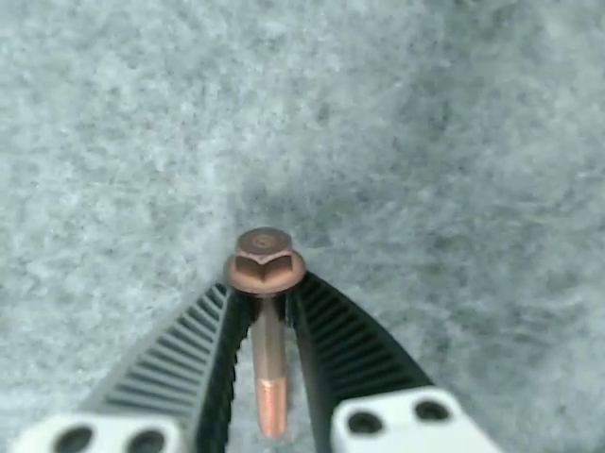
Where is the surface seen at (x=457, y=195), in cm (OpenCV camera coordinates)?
(4.9, -1.1, 13.5)

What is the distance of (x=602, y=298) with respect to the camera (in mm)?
144

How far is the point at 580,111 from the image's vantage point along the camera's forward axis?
0.433 feet

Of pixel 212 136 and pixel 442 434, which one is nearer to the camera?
pixel 442 434

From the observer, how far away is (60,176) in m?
0.128

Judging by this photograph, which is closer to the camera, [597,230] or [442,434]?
[442,434]

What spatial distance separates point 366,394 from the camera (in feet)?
0.269

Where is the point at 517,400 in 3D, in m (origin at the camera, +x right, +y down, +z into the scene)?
(0.076, 0.060, 0.151)

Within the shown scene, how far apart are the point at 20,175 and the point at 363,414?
0.388ft

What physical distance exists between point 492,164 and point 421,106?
3.0cm

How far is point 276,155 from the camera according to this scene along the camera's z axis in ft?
0.424

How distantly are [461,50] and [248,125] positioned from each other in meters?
0.066

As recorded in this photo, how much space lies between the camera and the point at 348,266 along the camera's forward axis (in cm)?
13.8

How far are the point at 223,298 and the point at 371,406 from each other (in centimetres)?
4.7

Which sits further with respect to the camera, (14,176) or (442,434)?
(14,176)

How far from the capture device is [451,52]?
12.6cm

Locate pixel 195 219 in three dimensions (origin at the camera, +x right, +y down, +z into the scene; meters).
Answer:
(-0.033, -0.003, 0.133)

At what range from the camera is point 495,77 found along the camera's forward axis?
0.128 meters

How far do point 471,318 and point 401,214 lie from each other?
4.4cm

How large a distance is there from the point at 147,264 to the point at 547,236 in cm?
12.9

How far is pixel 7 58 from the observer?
0.392ft
